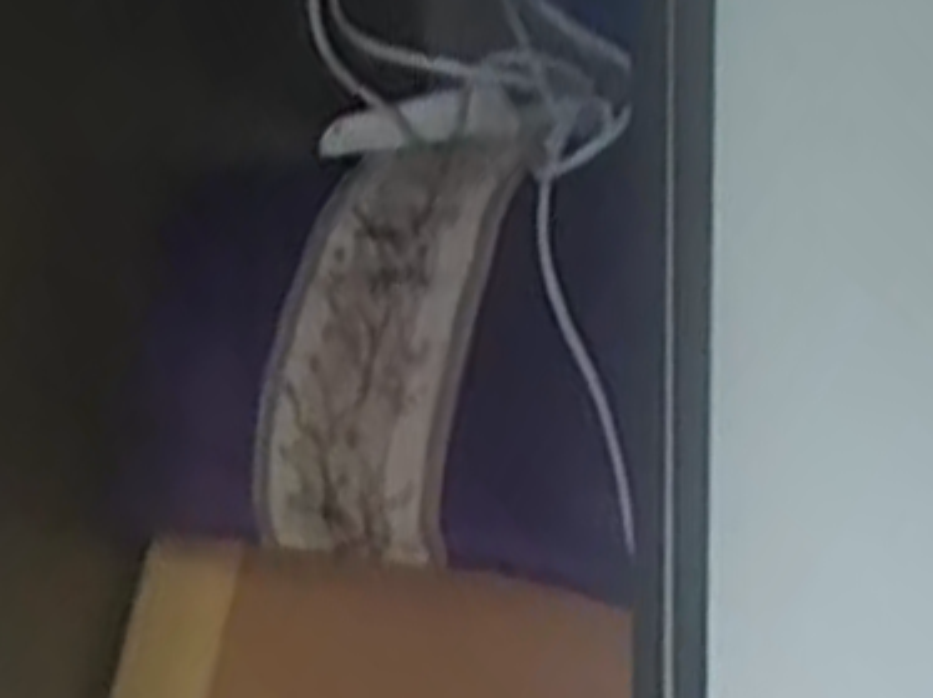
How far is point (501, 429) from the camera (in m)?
0.765
